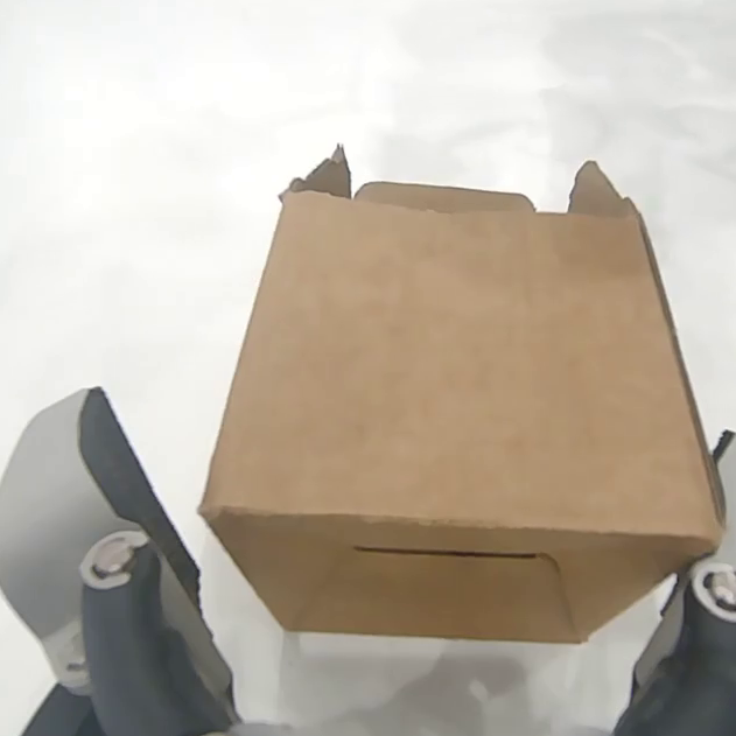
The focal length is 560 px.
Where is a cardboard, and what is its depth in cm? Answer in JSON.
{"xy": [463, 439], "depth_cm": 8.7}
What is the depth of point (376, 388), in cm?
9.0
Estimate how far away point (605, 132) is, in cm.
29.5
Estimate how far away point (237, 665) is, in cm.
14.4
